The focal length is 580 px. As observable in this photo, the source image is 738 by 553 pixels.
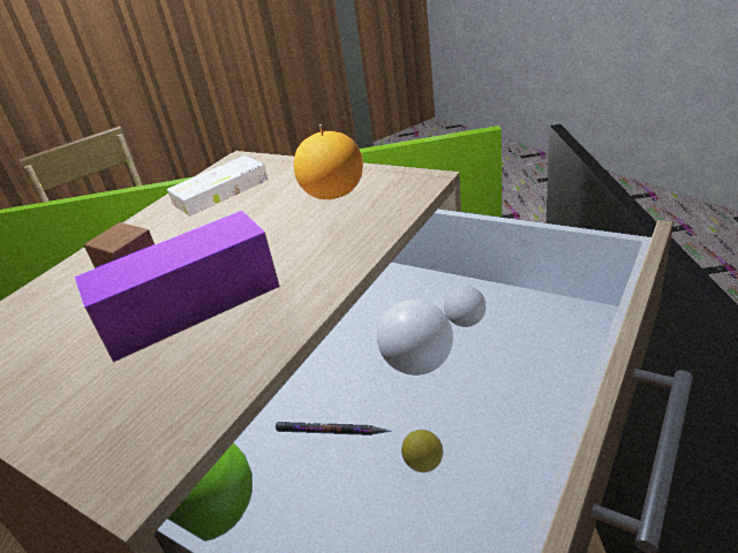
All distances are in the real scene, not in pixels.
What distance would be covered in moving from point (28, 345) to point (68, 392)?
0.088 metres

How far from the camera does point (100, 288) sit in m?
0.411

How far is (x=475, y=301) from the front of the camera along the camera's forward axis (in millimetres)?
547

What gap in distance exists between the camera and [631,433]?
93.9 centimetres

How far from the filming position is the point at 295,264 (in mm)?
502

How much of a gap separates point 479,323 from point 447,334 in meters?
0.085

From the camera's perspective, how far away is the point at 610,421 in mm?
346

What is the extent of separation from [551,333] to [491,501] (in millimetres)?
188

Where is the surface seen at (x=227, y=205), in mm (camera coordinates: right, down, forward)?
(-153, -77, 619)

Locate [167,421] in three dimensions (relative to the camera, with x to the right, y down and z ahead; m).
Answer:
(-0.130, 0.094, 0.368)

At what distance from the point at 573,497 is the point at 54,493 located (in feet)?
0.957

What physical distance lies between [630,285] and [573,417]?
0.371 feet

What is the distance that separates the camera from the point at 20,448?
0.363 m

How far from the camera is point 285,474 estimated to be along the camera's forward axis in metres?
0.454

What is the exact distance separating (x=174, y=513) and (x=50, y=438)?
0.313 feet

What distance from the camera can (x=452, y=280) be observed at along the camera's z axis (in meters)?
0.635

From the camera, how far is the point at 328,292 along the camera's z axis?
18.17 inches

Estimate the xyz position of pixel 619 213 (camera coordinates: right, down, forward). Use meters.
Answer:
(0.357, -0.090, 0.856)
